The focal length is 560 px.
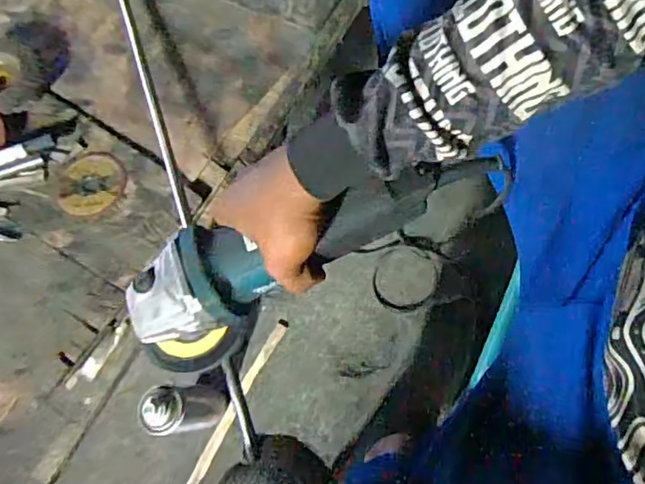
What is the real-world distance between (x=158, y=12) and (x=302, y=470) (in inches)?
20.56

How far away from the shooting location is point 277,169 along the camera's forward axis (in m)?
0.375

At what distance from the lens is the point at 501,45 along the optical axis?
0.283 metres

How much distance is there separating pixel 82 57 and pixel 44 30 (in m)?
0.060

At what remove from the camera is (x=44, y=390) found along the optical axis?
0.530 metres

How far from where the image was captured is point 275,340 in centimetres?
93.3

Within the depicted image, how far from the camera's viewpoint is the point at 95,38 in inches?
25.58

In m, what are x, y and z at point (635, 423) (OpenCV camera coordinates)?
(0.197, 0.114, 0.341)

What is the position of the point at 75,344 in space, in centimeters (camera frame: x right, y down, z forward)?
(-22.2, 9.2, 53.7)

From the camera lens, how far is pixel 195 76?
63.2cm

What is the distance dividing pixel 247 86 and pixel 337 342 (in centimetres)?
45.9

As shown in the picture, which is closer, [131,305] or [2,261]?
[131,305]

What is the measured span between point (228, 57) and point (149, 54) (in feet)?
0.289

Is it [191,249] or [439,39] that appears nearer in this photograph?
[439,39]

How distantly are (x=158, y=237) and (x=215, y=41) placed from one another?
23.8 cm

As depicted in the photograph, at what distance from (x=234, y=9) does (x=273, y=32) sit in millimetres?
57

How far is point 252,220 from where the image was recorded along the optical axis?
38.7cm

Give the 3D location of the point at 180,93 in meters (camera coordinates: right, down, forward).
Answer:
(-0.156, -0.165, 0.623)

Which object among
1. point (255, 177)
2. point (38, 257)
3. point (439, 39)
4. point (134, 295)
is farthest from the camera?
point (38, 257)

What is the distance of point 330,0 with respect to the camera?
630 millimetres

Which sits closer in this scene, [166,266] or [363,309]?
[166,266]

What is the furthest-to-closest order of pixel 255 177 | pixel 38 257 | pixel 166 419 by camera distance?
pixel 166 419, pixel 38 257, pixel 255 177

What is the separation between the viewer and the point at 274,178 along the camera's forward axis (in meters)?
0.375
